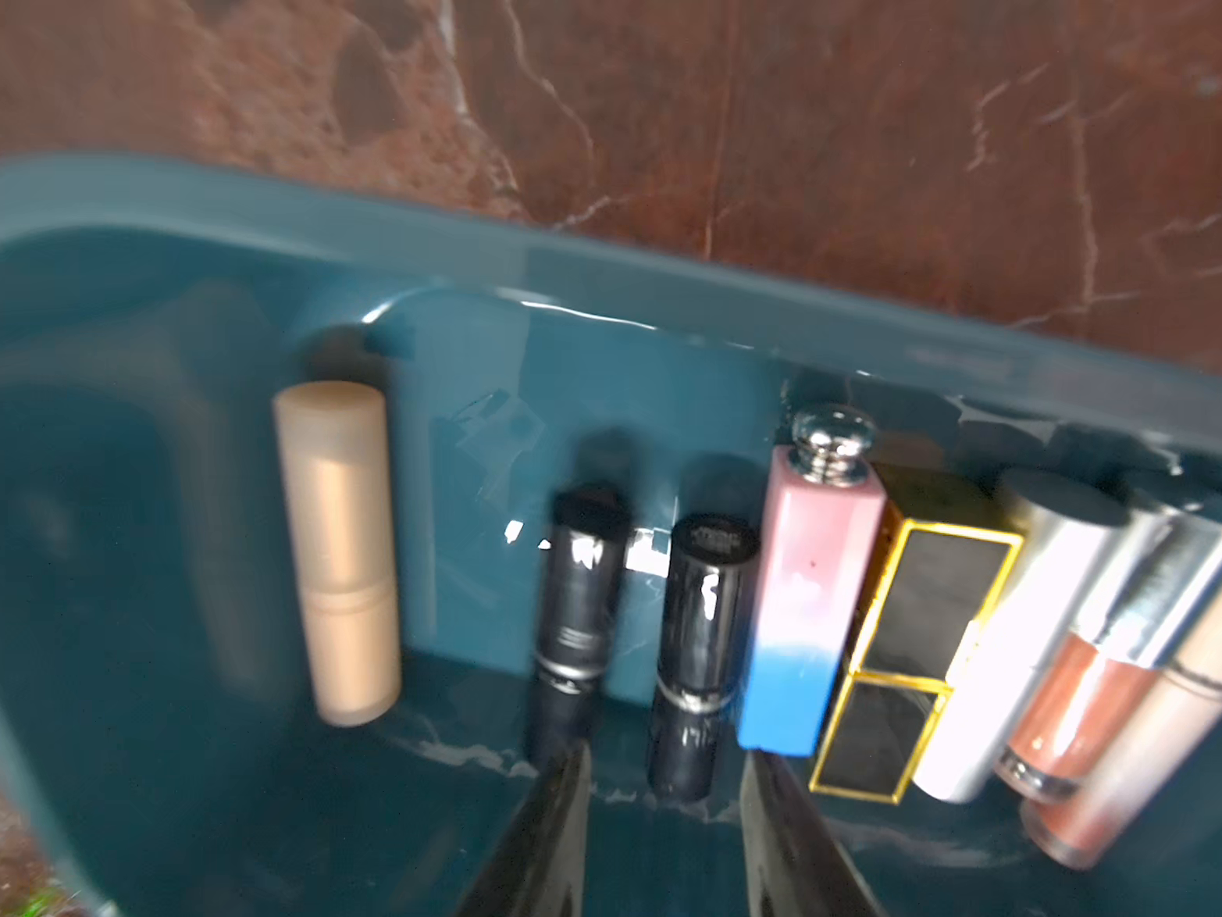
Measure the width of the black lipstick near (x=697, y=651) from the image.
2.0 cm.
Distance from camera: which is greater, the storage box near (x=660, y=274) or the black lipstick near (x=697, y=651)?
The black lipstick.
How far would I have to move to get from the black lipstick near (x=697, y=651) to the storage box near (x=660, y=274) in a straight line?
9.3 cm.
